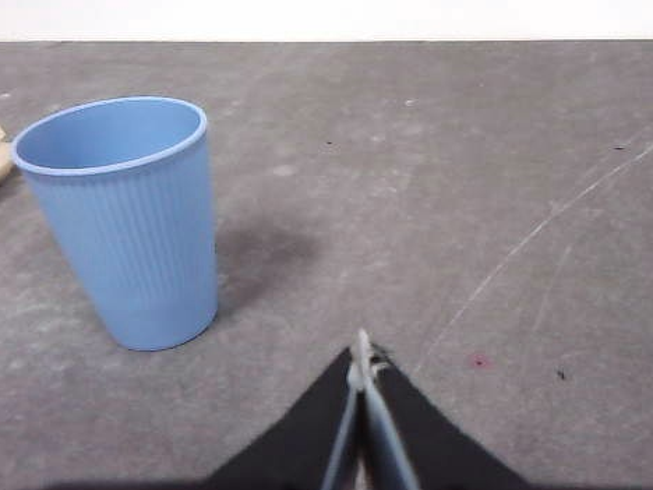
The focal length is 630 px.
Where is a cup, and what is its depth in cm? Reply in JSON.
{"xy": [126, 219], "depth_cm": 26.2}
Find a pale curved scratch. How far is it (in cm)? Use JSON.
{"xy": [512, 253], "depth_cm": 36.7}
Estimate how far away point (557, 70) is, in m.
0.62
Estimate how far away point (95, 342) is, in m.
0.32
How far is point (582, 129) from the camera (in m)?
0.50
